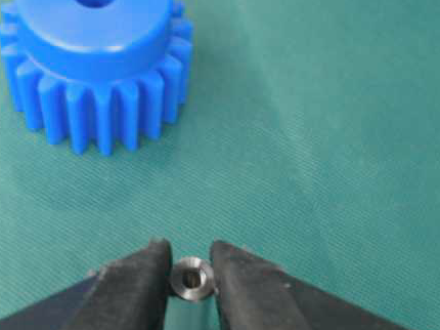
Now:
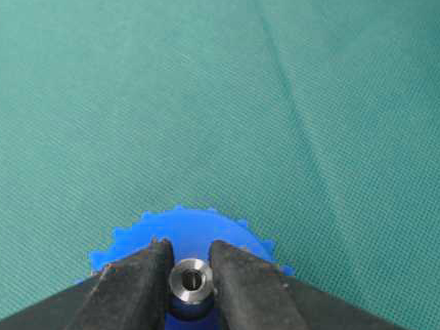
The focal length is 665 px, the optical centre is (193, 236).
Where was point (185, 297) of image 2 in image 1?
moved
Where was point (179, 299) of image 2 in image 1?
moved
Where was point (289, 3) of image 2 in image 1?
out of view
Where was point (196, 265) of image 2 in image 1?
moved
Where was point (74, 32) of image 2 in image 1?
out of view
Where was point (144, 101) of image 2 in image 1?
out of view
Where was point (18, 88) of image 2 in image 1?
out of view
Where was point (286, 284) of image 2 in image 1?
on the gripper
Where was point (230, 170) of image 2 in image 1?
out of view
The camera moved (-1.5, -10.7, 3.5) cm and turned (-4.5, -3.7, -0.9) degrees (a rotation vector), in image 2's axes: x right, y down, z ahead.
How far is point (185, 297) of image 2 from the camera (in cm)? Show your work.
Match in image 1: it moved, so can't triangulate
Depth by eye ≈ 14.3 cm
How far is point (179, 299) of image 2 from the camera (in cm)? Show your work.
Match in image 1: it moved, so can't triangulate
Depth by eye ≈ 14.4 cm
